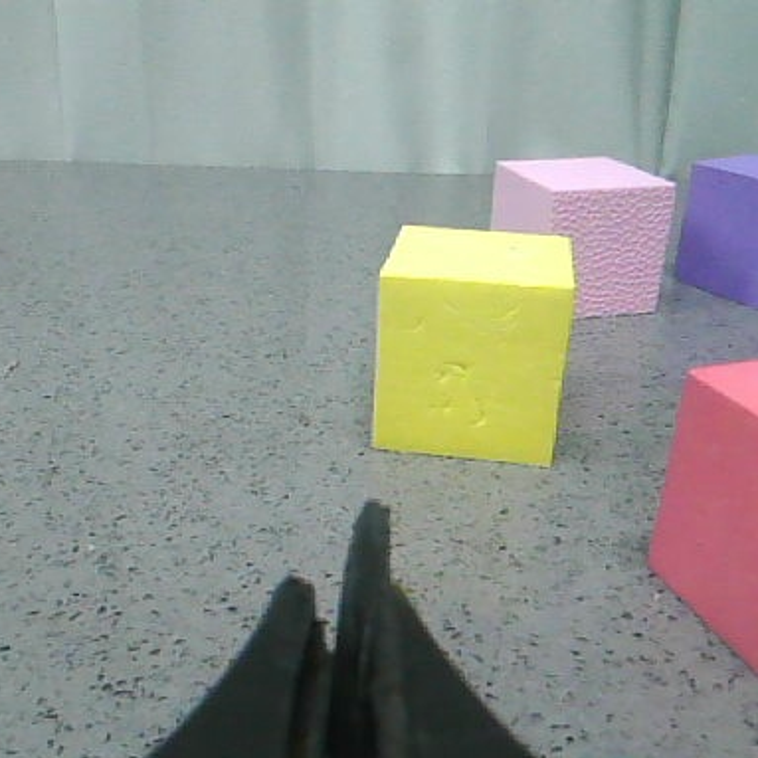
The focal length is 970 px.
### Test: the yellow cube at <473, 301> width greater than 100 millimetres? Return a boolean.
False

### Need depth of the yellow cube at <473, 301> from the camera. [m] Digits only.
0.298

